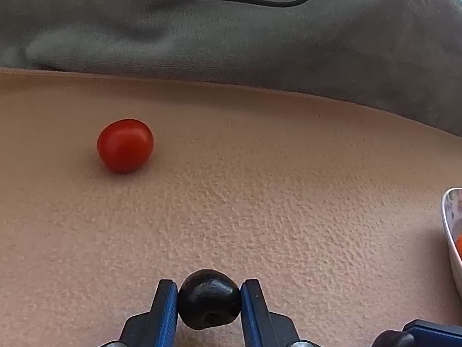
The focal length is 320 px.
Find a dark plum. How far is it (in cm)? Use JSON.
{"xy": [208, 298], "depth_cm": 11.6}
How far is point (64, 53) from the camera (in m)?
0.212
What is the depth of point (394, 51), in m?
0.244
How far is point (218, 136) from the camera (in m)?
0.225
